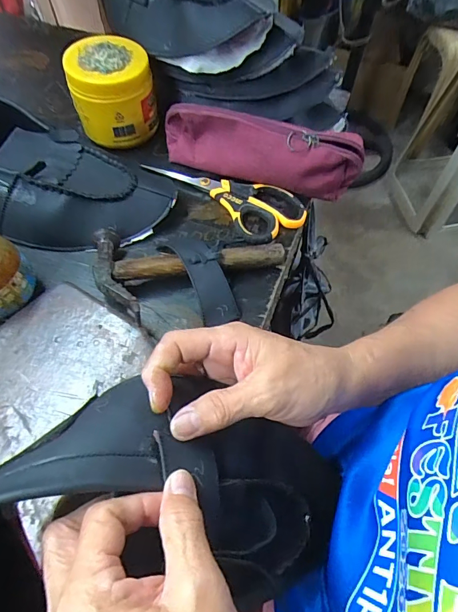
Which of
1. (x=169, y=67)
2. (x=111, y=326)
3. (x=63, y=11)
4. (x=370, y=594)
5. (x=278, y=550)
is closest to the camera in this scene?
(x=370, y=594)

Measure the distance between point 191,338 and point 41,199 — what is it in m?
0.263

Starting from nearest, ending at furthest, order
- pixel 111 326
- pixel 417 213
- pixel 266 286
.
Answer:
pixel 111 326
pixel 266 286
pixel 417 213

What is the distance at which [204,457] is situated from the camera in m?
0.233

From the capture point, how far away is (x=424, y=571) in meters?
0.182

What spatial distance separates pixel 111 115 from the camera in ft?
1.509

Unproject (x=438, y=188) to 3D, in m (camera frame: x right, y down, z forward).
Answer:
(0.647, -0.362, 1.215)

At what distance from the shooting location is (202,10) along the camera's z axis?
43.4 centimetres

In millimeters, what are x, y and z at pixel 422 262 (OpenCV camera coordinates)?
(657, -146, 1336)

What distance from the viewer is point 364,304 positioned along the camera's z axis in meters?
1.262

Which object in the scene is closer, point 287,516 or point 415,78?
point 287,516

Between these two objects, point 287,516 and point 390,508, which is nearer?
point 390,508

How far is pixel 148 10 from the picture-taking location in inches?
18.23

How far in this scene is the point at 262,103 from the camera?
479 millimetres

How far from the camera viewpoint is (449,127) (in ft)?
4.708

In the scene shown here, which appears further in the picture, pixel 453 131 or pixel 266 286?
pixel 453 131

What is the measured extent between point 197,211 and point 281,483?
0.998 ft

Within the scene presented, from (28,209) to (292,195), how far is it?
0.285 meters

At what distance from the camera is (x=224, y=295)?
37.5 cm

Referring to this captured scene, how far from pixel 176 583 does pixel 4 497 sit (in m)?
0.088

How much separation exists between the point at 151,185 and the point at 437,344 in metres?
0.326

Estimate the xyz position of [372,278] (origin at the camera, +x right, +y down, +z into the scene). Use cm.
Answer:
(47.8, -9.2, 131.1)

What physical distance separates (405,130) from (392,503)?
5.689ft
